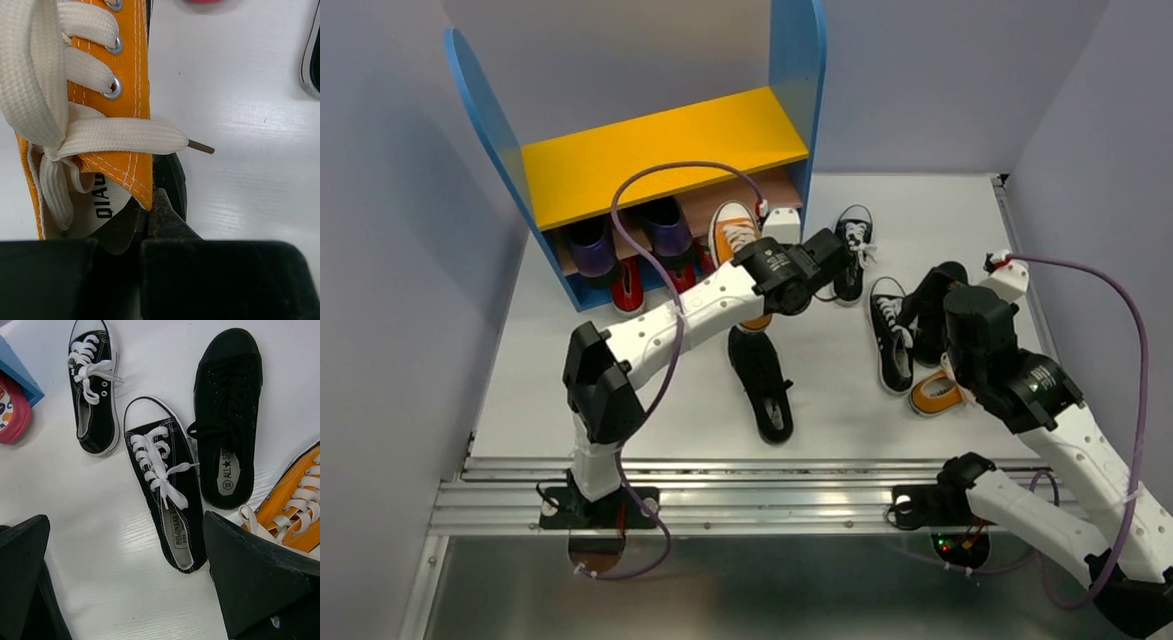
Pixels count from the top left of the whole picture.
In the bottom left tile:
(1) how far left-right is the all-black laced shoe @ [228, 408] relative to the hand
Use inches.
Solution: 4.5 inches to the right or so.
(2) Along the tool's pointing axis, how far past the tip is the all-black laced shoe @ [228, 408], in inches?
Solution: 7.2 inches ahead.
